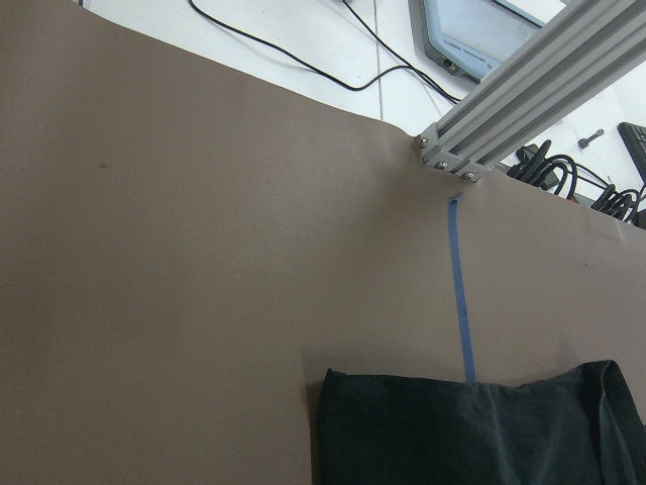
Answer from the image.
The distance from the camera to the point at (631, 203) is 659 millimetres.
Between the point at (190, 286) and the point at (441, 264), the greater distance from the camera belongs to the point at (441, 264).
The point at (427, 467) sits 295 millimetres from the camera.
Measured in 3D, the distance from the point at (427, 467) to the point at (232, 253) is 183 millimetres.
